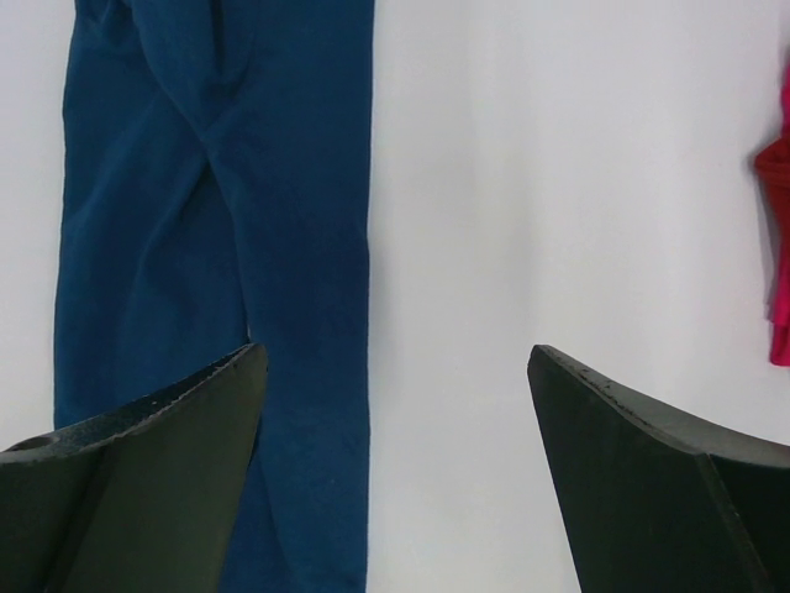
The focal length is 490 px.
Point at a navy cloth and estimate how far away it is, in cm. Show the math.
Pixel: (217, 114)
Edges: (59, 294), (367, 297)
Apparent span = √((367 − 59)² + (297 − 294)²) = 308 px
Actual span ≈ 18.2 cm
Depth = focal length × actual span ÷ apparent span = 490 × 18.2 ÷ 308 = 29.0 cm
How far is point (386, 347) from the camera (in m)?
0.302
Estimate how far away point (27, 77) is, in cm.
29.4
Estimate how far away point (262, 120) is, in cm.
28.7
